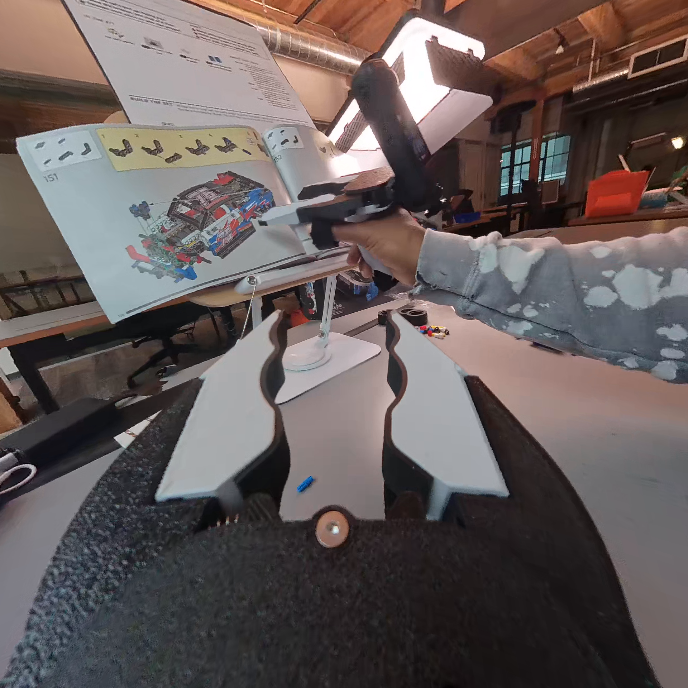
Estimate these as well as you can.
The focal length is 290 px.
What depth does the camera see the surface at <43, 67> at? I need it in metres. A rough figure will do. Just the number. 2.42
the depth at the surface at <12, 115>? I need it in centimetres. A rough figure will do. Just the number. 256
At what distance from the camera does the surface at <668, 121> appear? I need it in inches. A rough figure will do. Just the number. 189
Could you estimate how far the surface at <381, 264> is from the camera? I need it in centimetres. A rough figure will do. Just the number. 34
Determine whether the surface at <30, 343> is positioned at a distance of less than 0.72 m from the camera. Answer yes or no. no
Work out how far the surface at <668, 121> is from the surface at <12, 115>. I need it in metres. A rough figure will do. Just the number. 8.81
